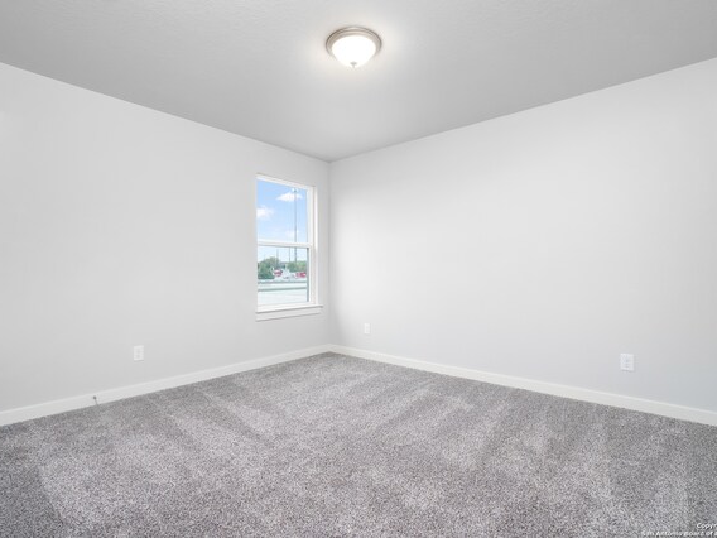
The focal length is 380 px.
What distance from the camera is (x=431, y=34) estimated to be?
2160mm

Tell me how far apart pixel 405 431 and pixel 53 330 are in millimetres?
2488

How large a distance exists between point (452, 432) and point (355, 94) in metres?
2.47

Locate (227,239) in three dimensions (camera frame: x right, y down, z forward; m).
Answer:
(-1.26, -0.29, 3.58)

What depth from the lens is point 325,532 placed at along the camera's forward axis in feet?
4.70

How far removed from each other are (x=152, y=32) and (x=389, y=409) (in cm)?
279

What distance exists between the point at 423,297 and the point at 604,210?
5.51ft

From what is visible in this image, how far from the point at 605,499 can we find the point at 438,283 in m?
2.24

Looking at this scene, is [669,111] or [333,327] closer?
[669,111]

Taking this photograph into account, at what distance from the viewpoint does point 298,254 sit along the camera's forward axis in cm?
443

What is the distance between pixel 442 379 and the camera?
346 centimetres

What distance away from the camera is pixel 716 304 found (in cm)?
246

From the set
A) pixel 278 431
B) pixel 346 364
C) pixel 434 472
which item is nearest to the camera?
pixel 434 472

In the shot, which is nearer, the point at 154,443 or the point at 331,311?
the point at 154,443

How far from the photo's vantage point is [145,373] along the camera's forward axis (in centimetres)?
299

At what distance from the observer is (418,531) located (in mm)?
1447

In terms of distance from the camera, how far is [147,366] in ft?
9.85

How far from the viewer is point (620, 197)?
2767mm

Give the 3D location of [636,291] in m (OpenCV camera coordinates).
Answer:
(1.96, 0.16, 2.72)

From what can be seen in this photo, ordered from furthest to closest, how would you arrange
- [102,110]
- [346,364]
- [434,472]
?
1. [346,364]
2. [102,110]
3. [434,472]

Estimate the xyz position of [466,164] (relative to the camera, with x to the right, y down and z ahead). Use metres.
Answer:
(1.00, -0.97, 3.53)

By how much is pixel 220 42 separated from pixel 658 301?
10.8 ft

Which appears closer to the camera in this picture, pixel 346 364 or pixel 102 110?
pixel 102 110
